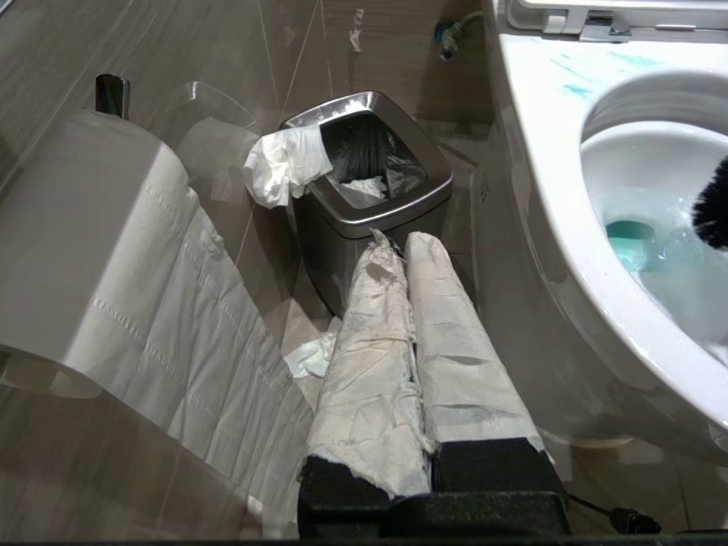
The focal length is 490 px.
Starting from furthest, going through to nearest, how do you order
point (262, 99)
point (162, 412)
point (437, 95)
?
1. point (437, 95)
2. point (262, 99)
3. point (162, 412)

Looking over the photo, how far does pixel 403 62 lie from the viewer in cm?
105.2

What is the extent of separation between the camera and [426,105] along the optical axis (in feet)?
3.710

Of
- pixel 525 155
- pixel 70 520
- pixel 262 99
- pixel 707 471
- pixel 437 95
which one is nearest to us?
pixel 70 520

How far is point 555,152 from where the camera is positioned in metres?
0.486

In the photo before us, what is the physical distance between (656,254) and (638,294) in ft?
1.010

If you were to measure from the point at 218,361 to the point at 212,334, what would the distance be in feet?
0.076

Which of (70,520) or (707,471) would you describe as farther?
(707,471)

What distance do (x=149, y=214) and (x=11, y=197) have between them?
0.161 feet

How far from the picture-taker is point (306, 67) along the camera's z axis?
0.864 meters

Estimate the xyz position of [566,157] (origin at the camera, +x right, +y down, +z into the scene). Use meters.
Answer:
(0.195, -0.111, 0.483)

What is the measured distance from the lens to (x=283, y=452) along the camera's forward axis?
0.456 metres

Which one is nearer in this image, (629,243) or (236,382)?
(236,382)

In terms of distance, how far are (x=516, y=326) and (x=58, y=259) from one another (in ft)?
2.234

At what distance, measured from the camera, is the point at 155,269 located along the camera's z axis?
21.1 cm

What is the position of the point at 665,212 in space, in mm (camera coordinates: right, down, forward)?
(394, -79, 656)

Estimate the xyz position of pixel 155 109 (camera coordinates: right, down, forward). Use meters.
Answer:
(-0.162, -0.127, 0.382)

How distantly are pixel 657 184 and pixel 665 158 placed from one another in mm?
37

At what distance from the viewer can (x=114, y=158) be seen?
20.1 centimetres

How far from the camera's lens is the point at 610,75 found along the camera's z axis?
54.8cm

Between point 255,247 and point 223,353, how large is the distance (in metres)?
0.386

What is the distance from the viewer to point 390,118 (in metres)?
0.704

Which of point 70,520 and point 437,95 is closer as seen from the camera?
point 70,520
